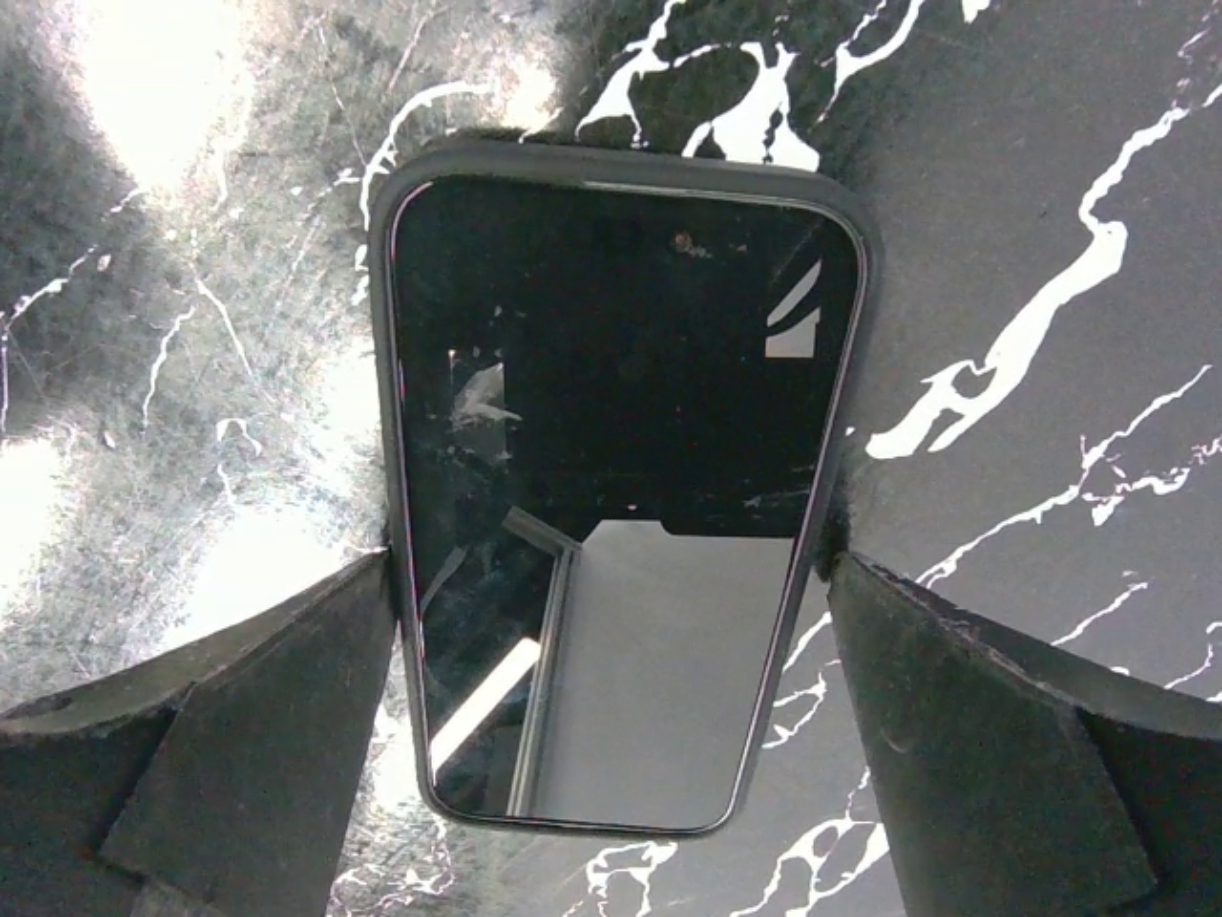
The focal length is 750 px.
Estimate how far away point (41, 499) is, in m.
0.14
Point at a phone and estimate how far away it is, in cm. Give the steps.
Location: (611, 497)
Edges: (385, 471), (824, 513)
Apparent size = √((824 - 385)² + (513 - 471)²) = 441 px
Physical size ≈ 7.6 cm
Distance = focal length · physical size / apparent size = 750 · 7.6 / 441 = 12.9 cm
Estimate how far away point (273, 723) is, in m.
0.10
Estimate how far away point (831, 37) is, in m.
0.10
